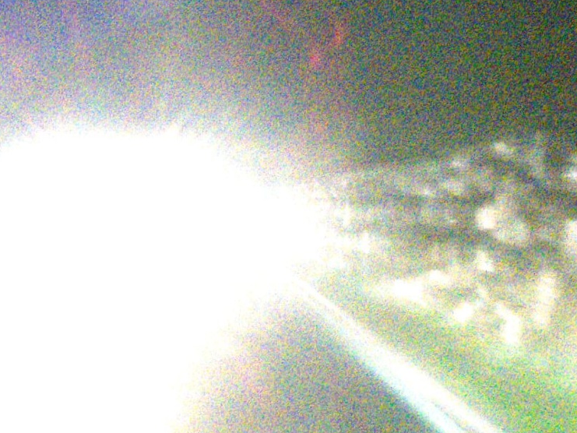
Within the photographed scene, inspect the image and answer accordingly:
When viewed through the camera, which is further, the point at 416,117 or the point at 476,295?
the point at 416,117

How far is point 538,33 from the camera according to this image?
30042 millimetres

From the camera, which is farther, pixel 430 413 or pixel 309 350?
pixel 309 350

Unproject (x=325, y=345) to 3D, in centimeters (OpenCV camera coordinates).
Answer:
(43, 143, 1468)

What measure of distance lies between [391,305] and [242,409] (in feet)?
29.8

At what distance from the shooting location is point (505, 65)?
31440 millimetres

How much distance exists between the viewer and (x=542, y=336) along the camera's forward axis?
11793 millimetres

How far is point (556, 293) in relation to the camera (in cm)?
1125

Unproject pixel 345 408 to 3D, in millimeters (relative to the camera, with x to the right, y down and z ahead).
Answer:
(444, 1431, 9873)

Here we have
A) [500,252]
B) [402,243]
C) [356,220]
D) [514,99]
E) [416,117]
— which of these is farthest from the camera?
[416,117]

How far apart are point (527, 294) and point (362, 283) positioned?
38.3ft

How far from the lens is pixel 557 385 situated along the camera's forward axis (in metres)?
10.2

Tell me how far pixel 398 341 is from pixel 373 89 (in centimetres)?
3691

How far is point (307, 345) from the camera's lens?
582 inches

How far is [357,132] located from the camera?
50987 mm

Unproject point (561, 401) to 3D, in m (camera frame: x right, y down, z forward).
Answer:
(1.99, 1.29, 9.25)

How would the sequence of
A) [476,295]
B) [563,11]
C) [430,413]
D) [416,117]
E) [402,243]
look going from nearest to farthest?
1. [430,413]
2. [476,295]
3. [402,243]
4. [563,11]
5. [416,117]

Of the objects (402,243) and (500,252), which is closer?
(500,252)

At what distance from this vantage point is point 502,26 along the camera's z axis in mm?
31957

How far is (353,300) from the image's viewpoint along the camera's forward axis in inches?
798

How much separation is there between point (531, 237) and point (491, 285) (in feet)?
4.84

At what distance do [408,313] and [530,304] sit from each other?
4.98 m

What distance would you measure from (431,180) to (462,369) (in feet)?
27.4
